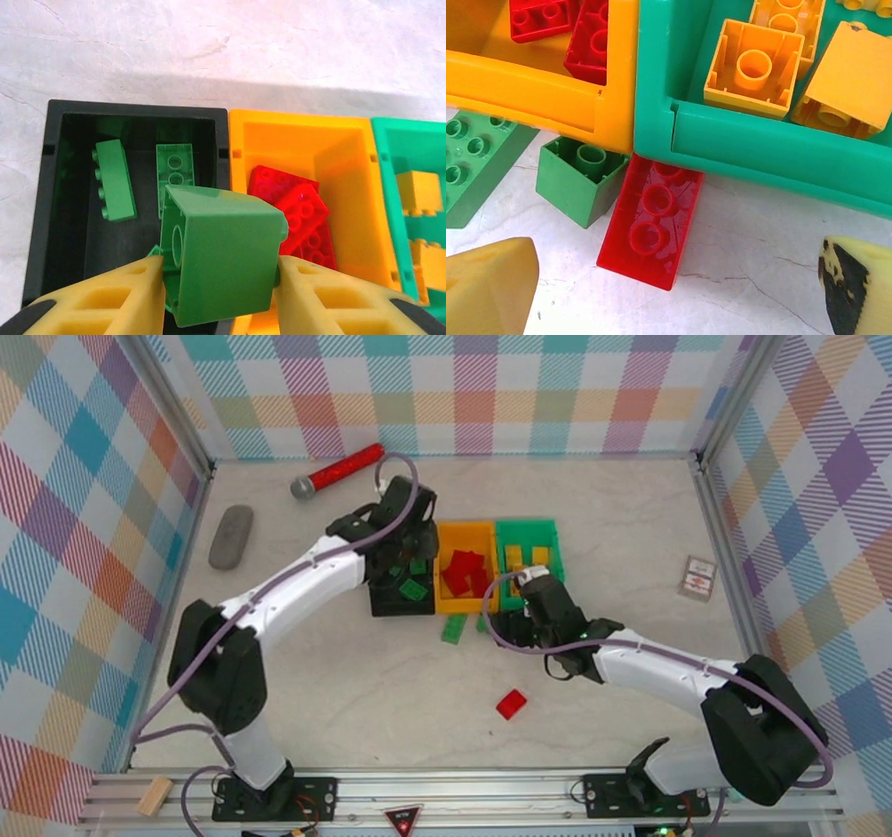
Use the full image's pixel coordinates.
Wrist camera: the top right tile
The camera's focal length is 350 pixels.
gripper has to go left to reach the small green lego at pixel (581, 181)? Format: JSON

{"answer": true}

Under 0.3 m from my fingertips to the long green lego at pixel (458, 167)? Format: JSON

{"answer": true}

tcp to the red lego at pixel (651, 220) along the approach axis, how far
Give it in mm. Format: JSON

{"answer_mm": 43}

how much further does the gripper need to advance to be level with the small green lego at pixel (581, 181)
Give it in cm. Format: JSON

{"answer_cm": 5.0}

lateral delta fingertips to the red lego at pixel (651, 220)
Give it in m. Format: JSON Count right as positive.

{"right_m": -0.010}

